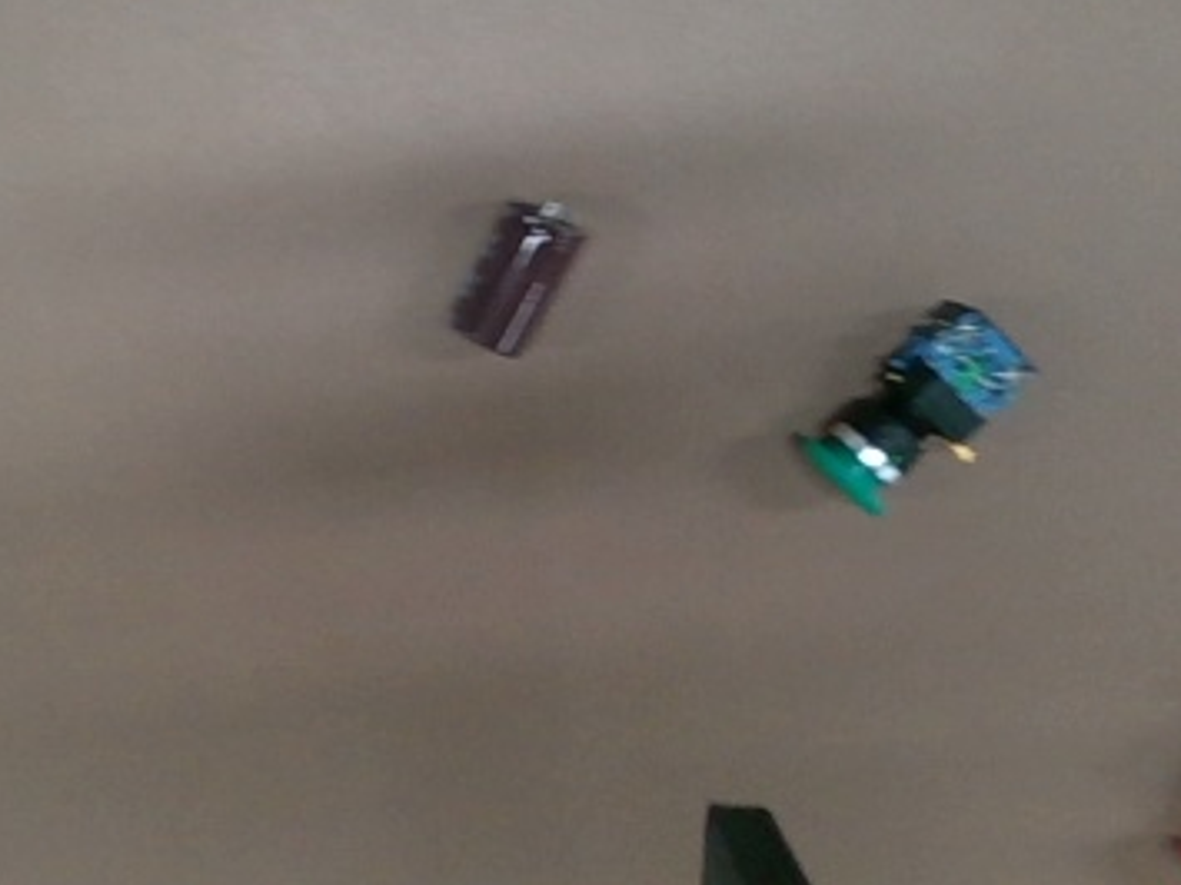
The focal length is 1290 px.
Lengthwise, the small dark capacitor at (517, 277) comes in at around six centimetres.
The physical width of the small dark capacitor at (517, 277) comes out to three centimetres.
